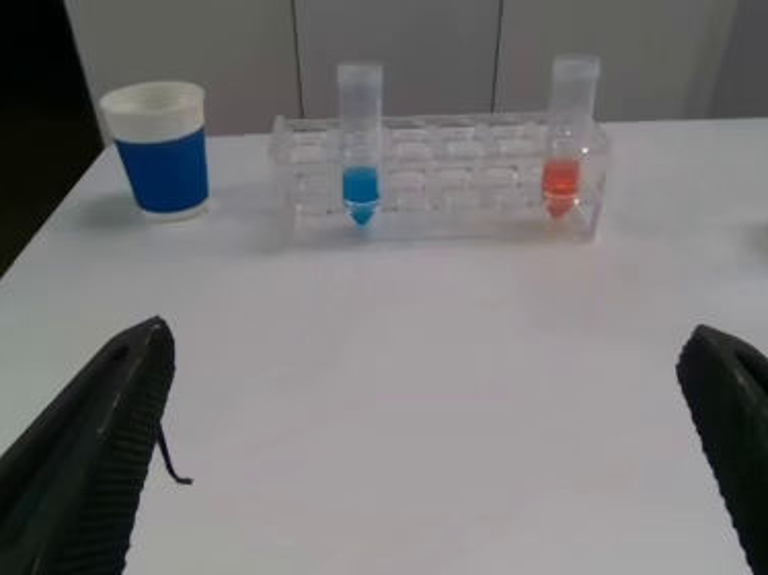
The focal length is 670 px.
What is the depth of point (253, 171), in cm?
61.0
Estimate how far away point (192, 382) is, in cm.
38.1
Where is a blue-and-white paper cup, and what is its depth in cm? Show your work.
Position in the image: (155, 109)
Opposite edges: (152, 82), (158, 218)
Apparent size = sqrt((158 - 152)**2 + (218 - 82)**2) = 136 px
True size ~ 10.8 cm
Distance from the camera = focal length * true size / apparent size = 670 * 10.8 / 136 = 53.2 cm
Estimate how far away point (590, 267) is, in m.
0.464
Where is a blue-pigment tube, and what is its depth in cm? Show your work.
Position in the image: (360, 72)
Opposite edges: (360, 64), (360, 224)
Apparent size = 224 - 64 = 160 px
True size ~ 10.9 cm
Distance from the camera = focal length * true size / apparent size = 670 * 10.9 / 160 = 45.6 cm
